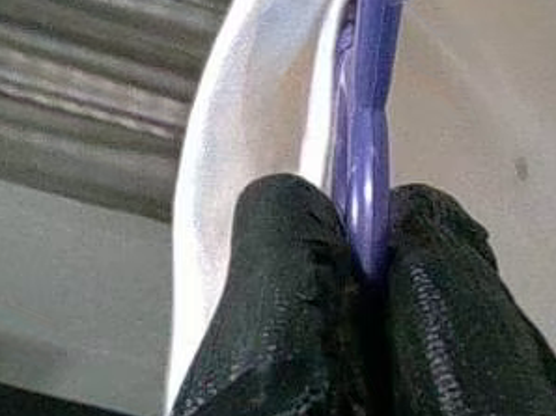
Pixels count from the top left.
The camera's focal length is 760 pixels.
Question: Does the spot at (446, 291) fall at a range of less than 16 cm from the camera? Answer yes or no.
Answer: Yes

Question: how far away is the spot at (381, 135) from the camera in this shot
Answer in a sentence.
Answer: The spot at (381, 135) is at a depth of 9.0 cm.

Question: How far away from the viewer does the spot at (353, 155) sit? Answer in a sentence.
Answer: The range from the camera to the spot at (353, 155) is 8.9 cm.

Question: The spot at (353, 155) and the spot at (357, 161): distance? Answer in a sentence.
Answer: The actual distance between the spot at (353, 155) and the spot at (357, 161) is close to 0.1 cm.

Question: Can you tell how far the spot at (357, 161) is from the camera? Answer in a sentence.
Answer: The spot at (357, 161) lies at roughly 8.8 cm from the camera.

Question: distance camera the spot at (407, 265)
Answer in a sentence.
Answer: The camera is separated from the spot at (407, 265) by 7.5 cm.

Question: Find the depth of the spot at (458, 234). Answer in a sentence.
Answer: The spot at (458, 234) sits 8.2 cm from the camera.

